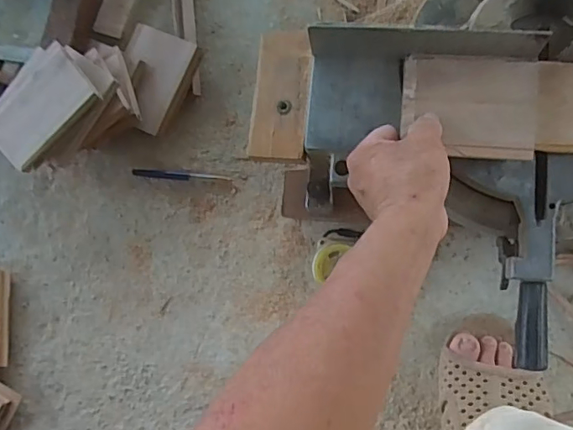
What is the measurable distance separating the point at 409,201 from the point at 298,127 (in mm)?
182

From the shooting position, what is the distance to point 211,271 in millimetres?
626

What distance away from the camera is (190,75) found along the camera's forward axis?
2.105 feet

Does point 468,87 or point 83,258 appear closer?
point 468,87

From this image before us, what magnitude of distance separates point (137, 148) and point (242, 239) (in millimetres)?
176

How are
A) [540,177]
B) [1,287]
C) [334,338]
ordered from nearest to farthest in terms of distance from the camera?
[334,338]
[540,177]
[1,287]

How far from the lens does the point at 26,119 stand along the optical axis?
611mm

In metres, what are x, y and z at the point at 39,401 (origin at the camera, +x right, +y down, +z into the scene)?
(-0.292, 0.221, 0.639)

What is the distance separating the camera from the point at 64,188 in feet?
2.20

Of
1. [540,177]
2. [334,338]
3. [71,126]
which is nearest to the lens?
[334,338]

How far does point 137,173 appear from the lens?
0.66 m

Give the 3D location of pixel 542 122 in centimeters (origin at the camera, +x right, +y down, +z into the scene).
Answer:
(23.6, -8.6, 46.4)

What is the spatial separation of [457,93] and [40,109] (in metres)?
0.46

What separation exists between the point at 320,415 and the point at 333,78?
1.116ft

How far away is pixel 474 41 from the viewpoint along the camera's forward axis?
45.1 centimetres

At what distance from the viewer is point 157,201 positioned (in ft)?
2.13

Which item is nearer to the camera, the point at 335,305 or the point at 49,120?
the point at 335,305

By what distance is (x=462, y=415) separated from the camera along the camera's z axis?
502 mm

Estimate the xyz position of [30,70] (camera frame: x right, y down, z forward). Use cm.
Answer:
(-29.8, -16.9, 62.9)

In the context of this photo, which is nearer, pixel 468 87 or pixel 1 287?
pixel 468 87

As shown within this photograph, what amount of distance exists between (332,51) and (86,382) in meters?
0.47

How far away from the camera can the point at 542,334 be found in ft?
1.51

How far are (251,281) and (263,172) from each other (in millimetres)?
131
